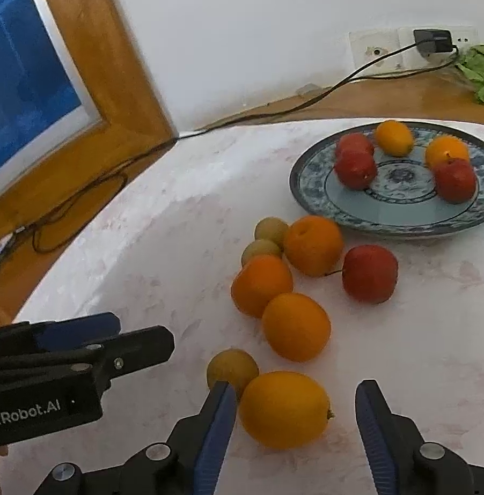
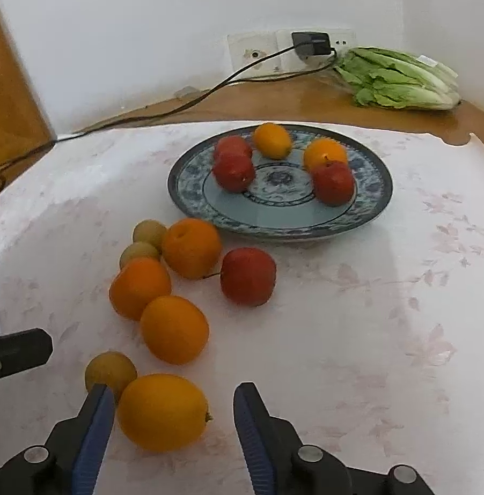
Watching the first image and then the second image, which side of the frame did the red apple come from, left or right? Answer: right
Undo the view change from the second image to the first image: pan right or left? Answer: right
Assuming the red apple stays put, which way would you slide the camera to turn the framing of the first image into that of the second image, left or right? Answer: right
